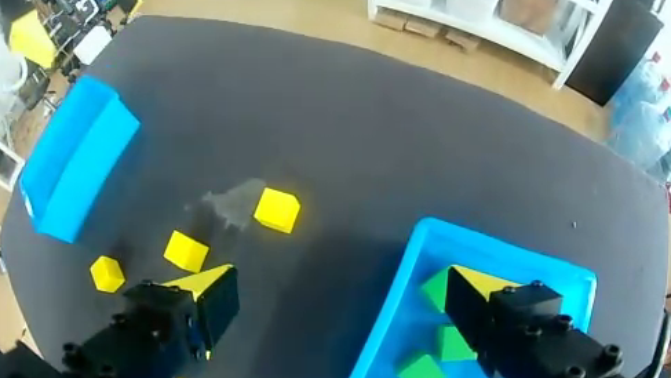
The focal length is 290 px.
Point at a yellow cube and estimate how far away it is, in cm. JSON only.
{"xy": [277, 209], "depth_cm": 25.2}
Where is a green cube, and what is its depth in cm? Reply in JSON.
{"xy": [420, 374], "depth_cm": 17.8}
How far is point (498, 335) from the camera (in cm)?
6.3
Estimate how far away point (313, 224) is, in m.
0.275
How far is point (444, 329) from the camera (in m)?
0.191
